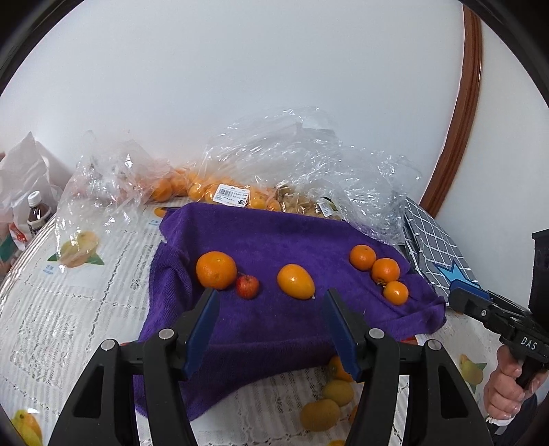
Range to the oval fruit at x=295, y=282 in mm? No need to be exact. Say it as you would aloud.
two hundred eight millimetres
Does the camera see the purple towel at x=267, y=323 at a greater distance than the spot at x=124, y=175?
nope
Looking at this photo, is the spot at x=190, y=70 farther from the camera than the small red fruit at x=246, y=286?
yep
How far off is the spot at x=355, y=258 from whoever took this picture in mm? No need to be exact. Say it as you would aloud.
two hundred ninety-one millimetres
